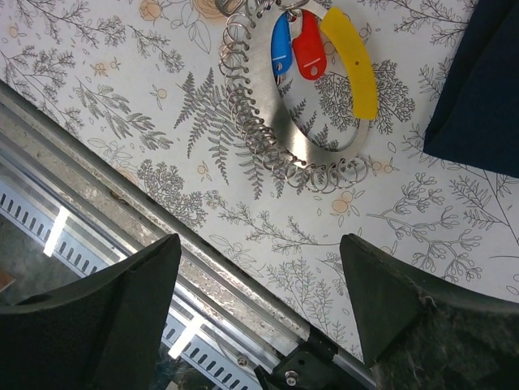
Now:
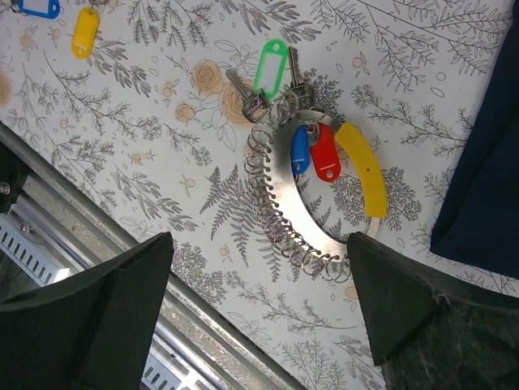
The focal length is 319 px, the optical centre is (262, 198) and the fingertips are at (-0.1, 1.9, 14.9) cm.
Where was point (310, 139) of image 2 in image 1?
[293, 30]
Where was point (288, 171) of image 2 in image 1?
[268, 71]
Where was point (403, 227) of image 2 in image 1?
[394, 130]
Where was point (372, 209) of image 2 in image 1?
[361, 110]
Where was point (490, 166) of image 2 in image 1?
[494, 45]
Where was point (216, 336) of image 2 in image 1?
[197, 262]
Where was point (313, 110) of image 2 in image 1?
out of view
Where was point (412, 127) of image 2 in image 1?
[407, 11]
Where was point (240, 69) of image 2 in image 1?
out of view
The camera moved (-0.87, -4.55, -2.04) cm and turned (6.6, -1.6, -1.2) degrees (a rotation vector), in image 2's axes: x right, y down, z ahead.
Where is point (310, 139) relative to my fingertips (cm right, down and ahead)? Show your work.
In image 1: (293, 30)
Lens distortion: small
With the camera's turn undone = (293, 30) rotated by (-6.6, 1.6, 1.2) degrees = (303, 75)
Shift in y = 75 − 139 = -64 px
Pixels from centre = 75 − 198 = -123 px
Depth = (focal length × move down − pixels from centre × move ahead) / shift = (319 × (-4.55) − (-123) × (-2.04)) / (-64) = (-1451.45 − 250.92) / (-64) = -1702.37 / (-64) = 26.6 cm
Right of the camera = (x − centre x) × depth / focal length = (310 − 262) × 26.6 / 319 = 4.0 cm
Down from the camera = (y − centre y) × depth / focal length = (139 − 198) × 26.6 / 319 = -4.9 cm
Offset = (right, down, depth) − fingertips = (4.0, -4.9, 26.6) − (-0.1, 1.9, 14.9) = (4.1, -6.8, 11.7) cm
Between the fingers? no
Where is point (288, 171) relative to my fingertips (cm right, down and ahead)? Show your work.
In image 1: (268, 71)
Lens distortion: small
With the camera's turn undone = (268, 71) rotated by (-6.6, 1.6, 1.2) degrees = (279, 112)
Shift in y = 112 − 171 = -59 px
Pixels from centre = 112 − 198 = -86 px
Depth = (focal length × move down − pixels from centre × move ahead) / shift = (319 × (-4.55) − (-86) × (-2.04)) / (-59) = (-1451.45 − 175.44) / (-59) = -1626.89 / (-59) = 27.6 cm
Right of the camera = (x − centre x) × depth / focal length = (288 − 262) × 27.6 / 319 = 2.2 cm
Down from the camera = (y − centre y) × depth / focal length = (171 − 198) × 27.6 / 319 = -2.3 cm
Offset = (right, down, depth) − fingertips = (2.2, -2.3, 27.6) − (-0.1, 1.9, 14.9) = (2.3, -4.2, 12.7) cm
Between the fingers? no
